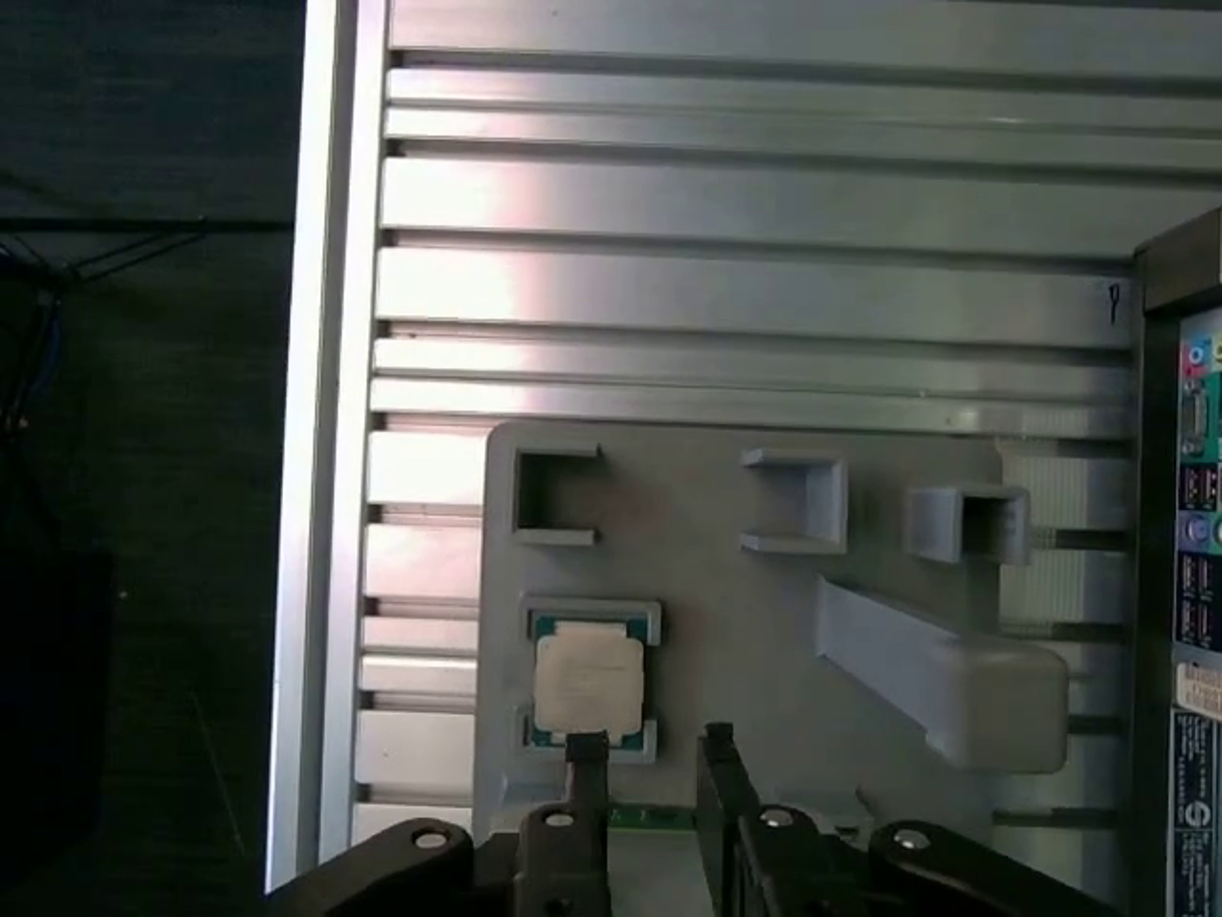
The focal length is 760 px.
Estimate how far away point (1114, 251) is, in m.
0.327
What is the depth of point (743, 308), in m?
0.327
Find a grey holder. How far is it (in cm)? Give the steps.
Position in the image: (957, 524)
Edges: (905, 524), (1028, 524)
Span in the image = 1028 - 905 = 123 px
Real span ≈ 4.6 cm
Distance from the camera = focal length · real span / span in the image = 760 · 4.6 / 123 = 28.4 cm
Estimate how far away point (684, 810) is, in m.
0.314
